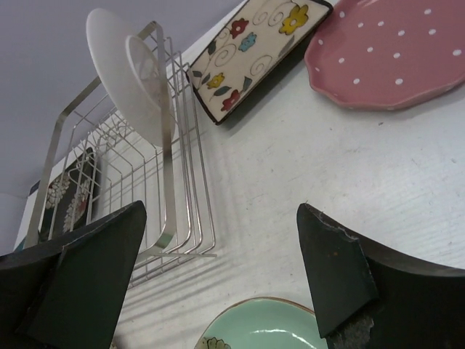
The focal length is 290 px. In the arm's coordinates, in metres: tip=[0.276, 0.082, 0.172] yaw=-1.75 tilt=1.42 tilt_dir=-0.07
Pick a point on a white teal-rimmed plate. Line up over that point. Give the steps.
White teal-rimmed plate: pixel (267, 323)
Spot straight below the gripper: (332, 263)
Error right in the image ≈ -0.064 m
Error up in the image ≈ -0.049 m
Image right, in the arm's axes = (cos(yaw), sin(yaw)) = (cos(-1.75), sin(-1.75)) = (-0.178, -0.984)
Image up, in the arm's axes = (-sin(yaw), cos(yaw)) = (0.984, -0.178)
Move = error right * image right + error up * image up = -0.064 * (-0.178, -0.984) + (-0.049) * (0.984, -0.178) = (-0.037, 0.072) m
Target = tip + move = (0.276, 0.082) + (-0.037, 0.072) = (0.239, 0.154) m
Distance to move = sqrt((-0.037)^2 + 0.072^2) = 0.081 m
Lined up before the move (within 0.02 m)? 0.081 >= 0.02, so no
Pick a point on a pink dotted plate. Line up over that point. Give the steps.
Pink dotted plate: pixel (391, 54)
Spot straight below the gripper: (332, 263)
Error right in the image ≈ 0.101 m
Error up in the image ≈ 0.202 m
Image right, in the arm's axes = (cos(yaw), sin(yaw)) = (cos(-1.75), sin(-1.75)) = (-0.178, -0.984)
Image up, in the arm's axes = (-sin(yaw), cos(yaw)) = (0.984, -0.178)
Move = error right * image right + error up * image up = 0.101 * (-0.178, -0.984) + 0.202 * (0.984, -0.178) = (0.181, -0.135) m
Target = tip + move = (0.276, 0.082) + (0.181, -0.135) = (0.457, -0.053) m
Distance to move = sqrt(0.181^2 + (-0.135)^2) = 0.226 m
Lined up before the move (within 0.02 m)? 0.226 >= 0.02, so no
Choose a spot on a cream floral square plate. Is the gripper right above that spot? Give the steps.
Cream floral square plate: pixel (267, 28)
Spot straight below the gripper: (332, 263)
Error right in the image ≈ -0.036 m
Error up in the image ≈ 0.354 m
Image right, in the arm's axes = (cos(yaw), sin(yaw)) = (cos(-1.75), sin(-1.75)) = (-0.178, -0.984)
Image up, in the arm's axes = (-sin(yaw), cos(yaw)) = (0.984, -0.178)
Move = error right * image right + error up * image up = -0.036 * (-0.178, -0.984) + 0.354 * (0.984, -0.178) = (0.355, -0.028) m
Target = tip + move = (0.276, 0.082) + (0.355, -0.028) = (0.631, 0.054) m
Distance to move = sqrt(0.355^2 + (-0.028)^2) = 0.356 m
Lined up (within 0.02 m)? 0.356 >= 0.02, so no
